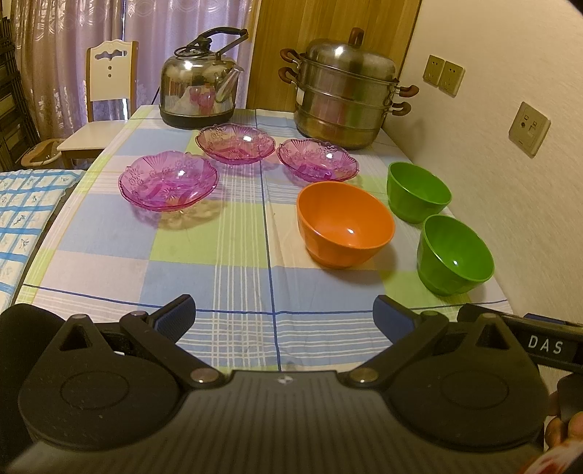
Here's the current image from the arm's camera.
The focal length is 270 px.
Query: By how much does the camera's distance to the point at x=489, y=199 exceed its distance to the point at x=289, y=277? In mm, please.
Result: 92 millimeters.
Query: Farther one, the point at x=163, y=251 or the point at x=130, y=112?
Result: The point at x=130, y=112.
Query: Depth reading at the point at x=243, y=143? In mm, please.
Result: 626 millimeters.
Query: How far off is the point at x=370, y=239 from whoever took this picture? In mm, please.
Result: 405 millimeters.
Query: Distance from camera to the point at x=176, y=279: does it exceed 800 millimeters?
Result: No.
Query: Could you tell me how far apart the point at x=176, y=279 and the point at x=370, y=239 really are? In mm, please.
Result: 288 millimeters.
